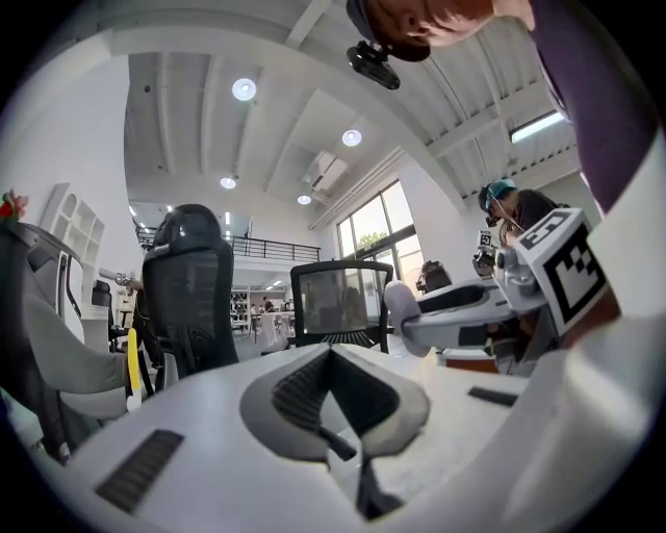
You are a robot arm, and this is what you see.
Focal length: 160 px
**Which object has the greater depth, pixel (306, 260) or pixel (325, 181)?**
Pixel (306, 260)

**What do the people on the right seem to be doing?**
Perhaps testing or demonstrating hand-held grippers

**Is distance camera to pixel (242, 279) smaller than 9 metres? Reply YES or NO.**
YES

**Distance to pixel (212, 234) exceeds distance to the spot located at (401, 313) by how much?**
About 0.28 metres

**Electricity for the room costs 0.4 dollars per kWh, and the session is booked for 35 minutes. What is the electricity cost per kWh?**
0.4 dollars per kWh

**What distance separates pixel (204, 232) from the camera?**
About 0.43 metres

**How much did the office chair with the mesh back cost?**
I can't tell what it cost from the photo.

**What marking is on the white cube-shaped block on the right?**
It has a blocky black-and-white square pattern, like a printed tracking marker.

